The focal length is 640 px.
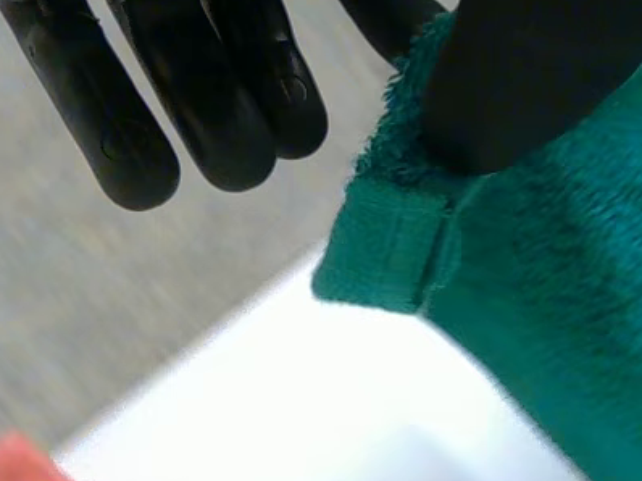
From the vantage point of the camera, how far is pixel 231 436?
1.569ft

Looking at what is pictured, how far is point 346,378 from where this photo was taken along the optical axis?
451mm

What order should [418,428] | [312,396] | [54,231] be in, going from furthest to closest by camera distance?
[54,231] > [312,396] > [418,428]

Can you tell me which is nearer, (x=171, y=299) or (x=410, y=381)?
(x=410, y=381)

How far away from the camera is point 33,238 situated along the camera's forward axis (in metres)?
0.58

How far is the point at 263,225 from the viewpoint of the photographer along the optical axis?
647 millimetres

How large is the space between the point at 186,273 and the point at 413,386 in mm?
305

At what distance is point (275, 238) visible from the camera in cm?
65.4

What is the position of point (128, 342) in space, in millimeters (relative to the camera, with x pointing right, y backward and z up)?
(-191, -630, -101)

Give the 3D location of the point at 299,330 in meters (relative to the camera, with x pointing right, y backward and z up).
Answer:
(-0.019, -0.549, -0.076)

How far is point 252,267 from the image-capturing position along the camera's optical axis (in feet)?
2.14

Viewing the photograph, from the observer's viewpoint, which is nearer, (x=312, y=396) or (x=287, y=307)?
(x=312, y=396)

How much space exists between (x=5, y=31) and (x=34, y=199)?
15.0cm

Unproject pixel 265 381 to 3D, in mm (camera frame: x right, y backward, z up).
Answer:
(-45, -514, -112)

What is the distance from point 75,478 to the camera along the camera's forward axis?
0.57m

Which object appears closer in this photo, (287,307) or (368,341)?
(368,341)

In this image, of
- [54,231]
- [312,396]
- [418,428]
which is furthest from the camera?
[54,231]

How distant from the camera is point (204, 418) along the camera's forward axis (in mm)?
521

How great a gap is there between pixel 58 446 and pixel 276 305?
10.17 inches

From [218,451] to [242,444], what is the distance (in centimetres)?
2.3

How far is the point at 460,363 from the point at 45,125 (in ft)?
1.35

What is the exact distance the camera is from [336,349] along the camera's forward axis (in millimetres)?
490

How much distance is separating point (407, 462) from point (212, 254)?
1.113ft
